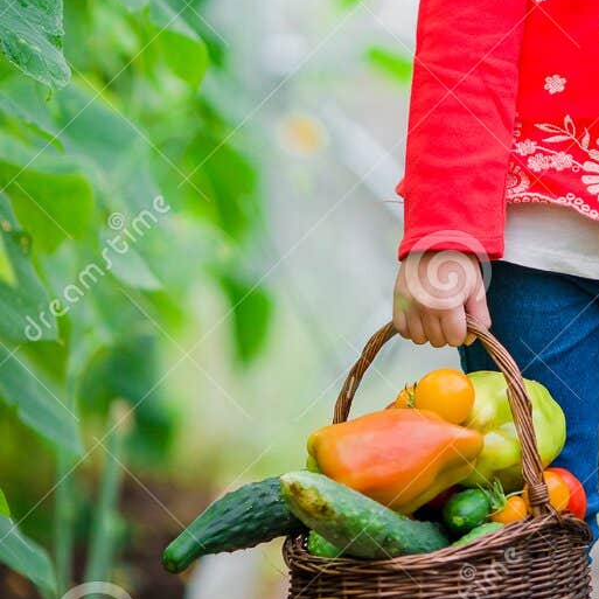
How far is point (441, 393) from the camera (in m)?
3.825
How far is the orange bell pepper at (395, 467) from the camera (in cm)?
378.2
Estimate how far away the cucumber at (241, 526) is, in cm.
380.0
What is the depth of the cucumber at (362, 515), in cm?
372.9
